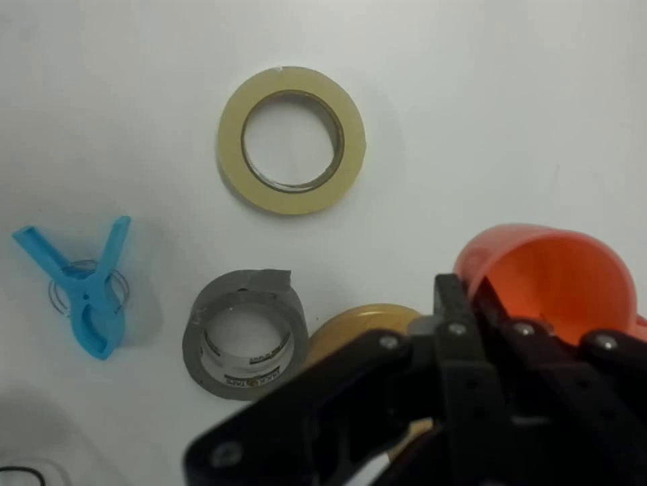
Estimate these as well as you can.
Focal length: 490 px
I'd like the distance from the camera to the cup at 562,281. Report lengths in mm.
191
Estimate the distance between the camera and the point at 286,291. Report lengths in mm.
410
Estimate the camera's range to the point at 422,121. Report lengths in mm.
429
